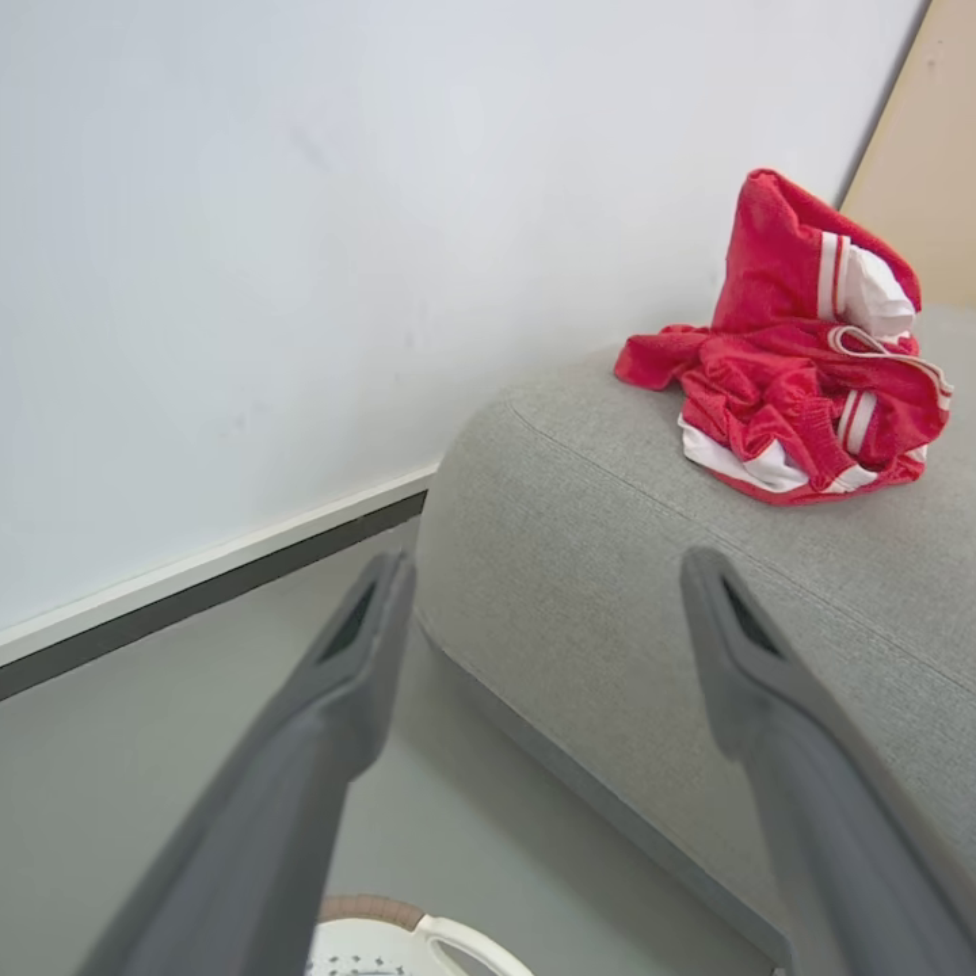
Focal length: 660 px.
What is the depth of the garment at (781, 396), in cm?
41.7
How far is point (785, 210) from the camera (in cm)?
41.6
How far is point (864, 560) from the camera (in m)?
0.406
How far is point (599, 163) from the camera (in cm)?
80.1
